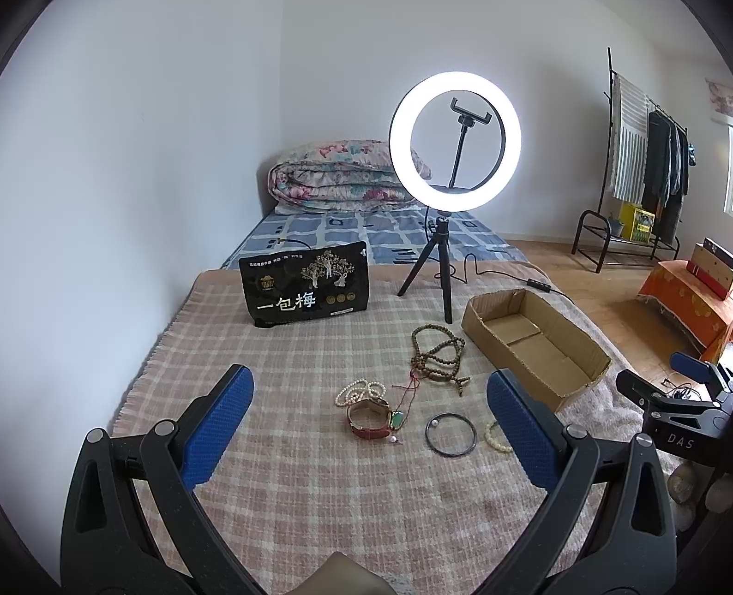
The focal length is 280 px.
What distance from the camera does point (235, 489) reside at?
0.254 metres

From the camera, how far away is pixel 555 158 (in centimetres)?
157.8

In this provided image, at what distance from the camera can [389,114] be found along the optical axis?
1446mm

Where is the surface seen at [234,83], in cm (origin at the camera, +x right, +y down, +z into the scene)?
(-47.5, -75.7, 71.7)

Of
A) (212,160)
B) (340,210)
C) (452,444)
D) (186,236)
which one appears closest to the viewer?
(452,444)

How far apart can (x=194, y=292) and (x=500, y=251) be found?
37.17 inches

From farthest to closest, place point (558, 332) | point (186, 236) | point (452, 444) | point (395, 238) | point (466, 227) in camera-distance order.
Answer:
1. point (466, 227)
2. point (395, 238)
3. point (186, 236)
4. point (558, 332)
5. point (452, 444)

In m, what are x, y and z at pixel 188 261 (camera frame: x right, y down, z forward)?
(-0.445, -0.086, 0.605)

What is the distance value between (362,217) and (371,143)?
1.154 ft

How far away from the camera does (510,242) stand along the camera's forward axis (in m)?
1.867

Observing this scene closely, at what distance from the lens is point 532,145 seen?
1.541 meters

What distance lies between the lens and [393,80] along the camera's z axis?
1331 millimetres

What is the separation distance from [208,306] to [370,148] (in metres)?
0.960

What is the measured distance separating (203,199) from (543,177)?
211.9cm

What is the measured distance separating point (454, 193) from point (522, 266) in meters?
0.455

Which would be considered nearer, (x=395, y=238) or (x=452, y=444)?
(x=452, y=444)

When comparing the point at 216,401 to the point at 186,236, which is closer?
the point at 216,401

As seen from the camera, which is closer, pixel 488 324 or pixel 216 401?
pixel 216 401

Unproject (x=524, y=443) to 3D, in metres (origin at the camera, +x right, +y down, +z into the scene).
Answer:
(0.051, 0.048, 0.073)

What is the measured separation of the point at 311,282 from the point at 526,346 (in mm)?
418

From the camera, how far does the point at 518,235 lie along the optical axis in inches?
75.67

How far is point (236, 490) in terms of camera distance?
253 mm

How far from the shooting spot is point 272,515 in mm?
234
